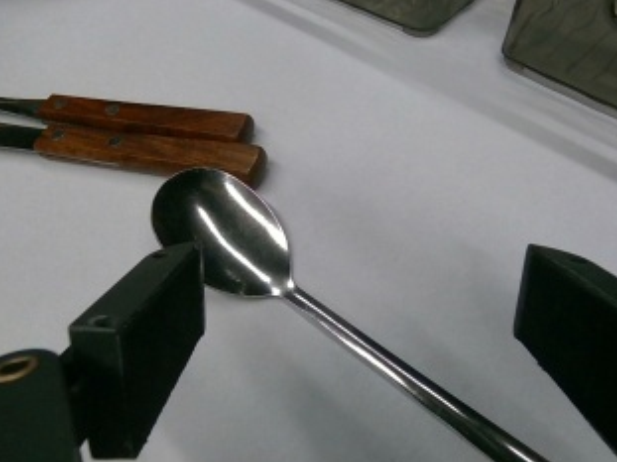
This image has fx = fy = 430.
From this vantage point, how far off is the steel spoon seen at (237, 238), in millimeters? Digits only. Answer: 138
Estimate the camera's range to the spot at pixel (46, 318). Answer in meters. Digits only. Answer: 0.140
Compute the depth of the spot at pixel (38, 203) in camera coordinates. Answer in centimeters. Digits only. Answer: 17.0
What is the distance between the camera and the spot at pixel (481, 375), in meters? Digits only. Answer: 0.116
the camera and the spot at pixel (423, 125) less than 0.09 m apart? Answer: No.
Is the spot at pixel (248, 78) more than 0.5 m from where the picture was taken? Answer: No.
